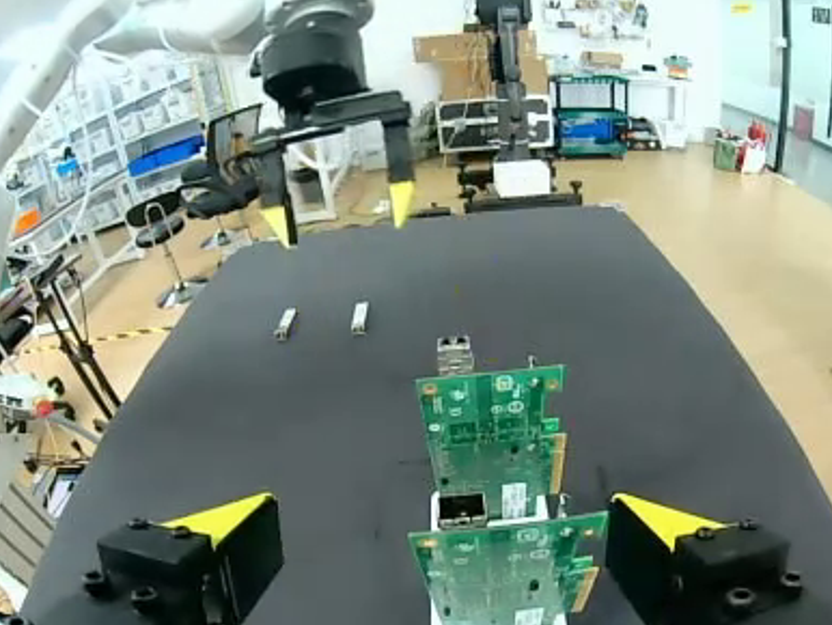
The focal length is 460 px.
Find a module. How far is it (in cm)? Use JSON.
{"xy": [496, 449], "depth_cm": 22.2}
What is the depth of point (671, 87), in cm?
364.1
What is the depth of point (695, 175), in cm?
312.5
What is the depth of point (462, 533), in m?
0.133
